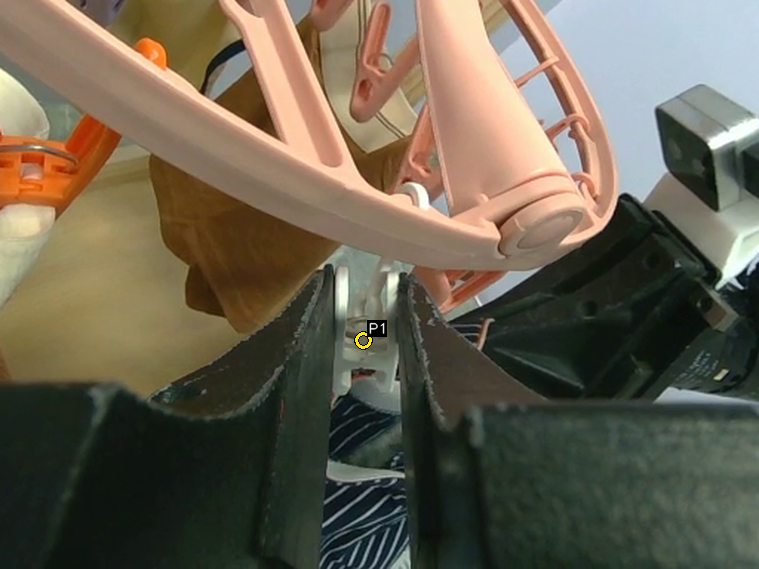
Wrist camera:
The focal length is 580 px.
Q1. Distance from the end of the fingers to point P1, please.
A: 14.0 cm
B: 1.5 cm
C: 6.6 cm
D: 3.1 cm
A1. B

